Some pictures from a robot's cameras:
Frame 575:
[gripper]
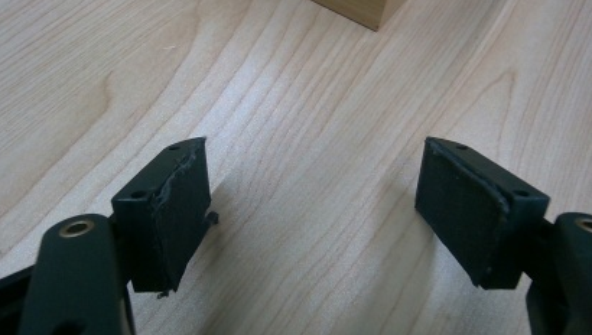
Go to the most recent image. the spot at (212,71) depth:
12.7 cm
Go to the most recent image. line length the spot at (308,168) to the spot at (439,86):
6.5 cm
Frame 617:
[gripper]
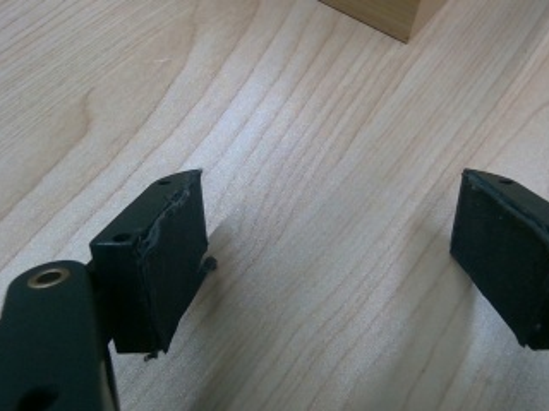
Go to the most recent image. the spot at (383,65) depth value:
13.1 cm
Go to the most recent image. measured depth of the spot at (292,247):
10.4 cm
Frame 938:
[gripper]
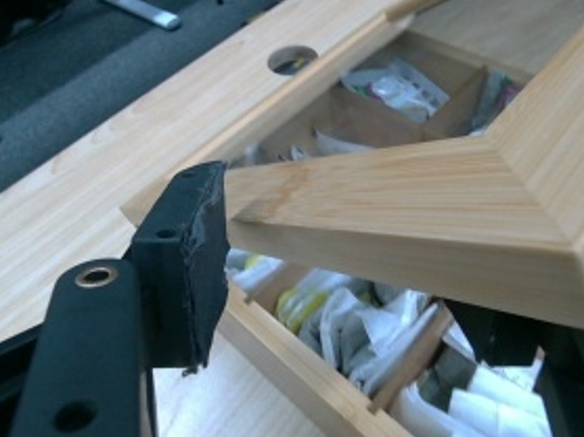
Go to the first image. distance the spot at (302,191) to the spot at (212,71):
6.3 cm
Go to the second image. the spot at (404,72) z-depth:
12.9 cm
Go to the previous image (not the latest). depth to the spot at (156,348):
6.7 cm
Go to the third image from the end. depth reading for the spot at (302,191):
10.6 cm
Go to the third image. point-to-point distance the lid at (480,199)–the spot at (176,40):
184.0 cm
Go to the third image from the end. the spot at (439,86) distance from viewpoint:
12.6 cm
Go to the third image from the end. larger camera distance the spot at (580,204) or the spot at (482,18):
The spot at (482,18)
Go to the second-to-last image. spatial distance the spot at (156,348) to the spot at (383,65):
11.5 cm
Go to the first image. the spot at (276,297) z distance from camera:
9.1 cm
